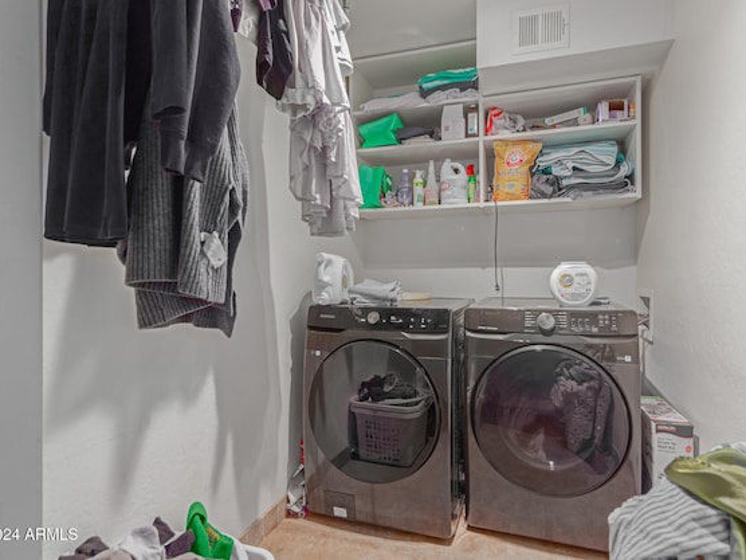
Depth-wise, the washer door glass seen at (550, 421) or pixel (136, 199): which comes first? Answer in JSON.
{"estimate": "pixel (136, 199)"}
Verify: the plastic bag seen at (513, 168) has smaller depth from the camera than the front-load clothes dryer seen at (552, 419). Answer in JSON.
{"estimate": false}
i need the depth for pixel (413, 371)
Give it in metres. Answer in JSON.
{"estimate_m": 1.85}
Which is closer to where the photo was taken from, pixel (207, 61) or the cardboard box on floor seen at (662, 439)? Answer in JSON.
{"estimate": "pixel (207, 61)"}
